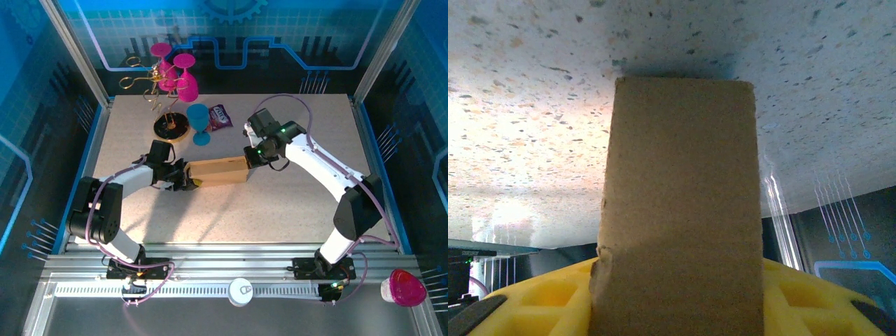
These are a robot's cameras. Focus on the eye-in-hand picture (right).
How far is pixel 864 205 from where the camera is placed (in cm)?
57.7

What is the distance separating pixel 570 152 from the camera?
0.433 feet

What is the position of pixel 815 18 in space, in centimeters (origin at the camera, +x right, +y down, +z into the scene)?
(3.9, -4.0, 7.3)

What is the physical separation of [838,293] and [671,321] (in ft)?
0.13

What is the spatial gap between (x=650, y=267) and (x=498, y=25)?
6.5cm

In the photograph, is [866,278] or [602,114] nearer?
[602,114]

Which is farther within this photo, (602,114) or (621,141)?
(602,114)

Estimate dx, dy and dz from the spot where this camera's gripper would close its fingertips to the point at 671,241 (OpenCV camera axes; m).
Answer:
(-0.001, -0.016, -0.027)

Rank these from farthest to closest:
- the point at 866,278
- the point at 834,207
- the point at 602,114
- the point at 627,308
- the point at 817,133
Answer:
the point at 834,207 → the point at 866,278 → the point at 817,133 → the point at 602,114 → the point at 627,308

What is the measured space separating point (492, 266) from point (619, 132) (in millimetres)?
849

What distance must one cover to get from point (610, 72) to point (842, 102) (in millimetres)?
109

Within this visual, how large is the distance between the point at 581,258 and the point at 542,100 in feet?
2.47

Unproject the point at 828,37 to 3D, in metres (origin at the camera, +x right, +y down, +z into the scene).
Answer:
(0.047, -0.039, 0.081)

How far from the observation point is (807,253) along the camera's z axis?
0.79 metres

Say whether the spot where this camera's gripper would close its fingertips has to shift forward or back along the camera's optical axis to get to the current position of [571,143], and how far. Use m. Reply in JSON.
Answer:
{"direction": "forward", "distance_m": 0.030}

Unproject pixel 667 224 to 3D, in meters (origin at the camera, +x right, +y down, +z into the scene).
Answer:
(-0.001, 0.014, 0.068)

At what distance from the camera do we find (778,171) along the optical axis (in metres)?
0.24

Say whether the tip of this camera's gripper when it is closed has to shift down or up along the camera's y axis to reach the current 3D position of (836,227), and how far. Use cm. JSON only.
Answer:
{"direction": "down", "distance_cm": 11.4}

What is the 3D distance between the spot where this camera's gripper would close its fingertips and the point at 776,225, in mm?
851

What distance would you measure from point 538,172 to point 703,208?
0.12 meters

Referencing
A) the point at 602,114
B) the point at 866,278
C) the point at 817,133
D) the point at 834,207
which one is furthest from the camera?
the point at 834,207

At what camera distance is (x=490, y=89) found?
0.08m

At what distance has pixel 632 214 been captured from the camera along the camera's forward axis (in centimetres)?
6.9

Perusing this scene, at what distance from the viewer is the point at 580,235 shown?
1.626ft

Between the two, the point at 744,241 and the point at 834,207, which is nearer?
the point at 744,241

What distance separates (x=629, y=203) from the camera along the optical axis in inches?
2.73

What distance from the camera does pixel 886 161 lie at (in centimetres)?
27.6
